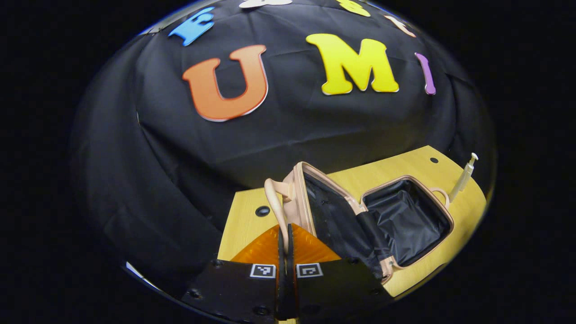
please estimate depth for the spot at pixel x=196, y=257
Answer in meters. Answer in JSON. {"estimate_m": 0.40}
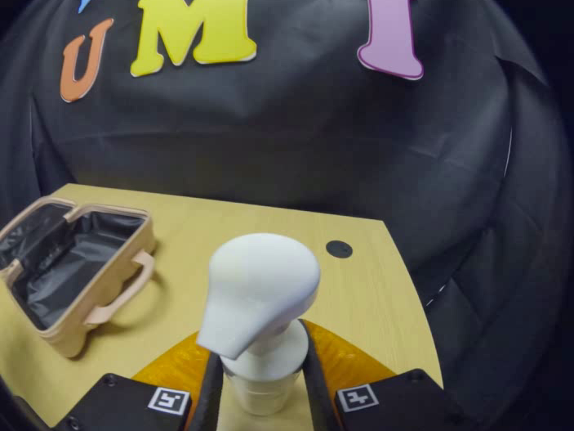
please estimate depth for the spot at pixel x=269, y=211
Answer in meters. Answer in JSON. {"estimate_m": 0.67}
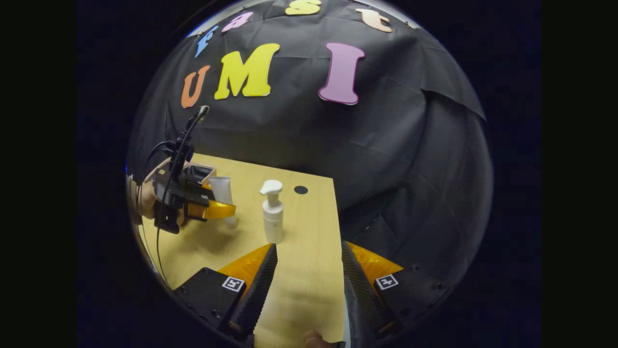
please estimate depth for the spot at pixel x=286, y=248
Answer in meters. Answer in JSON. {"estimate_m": 0.42}
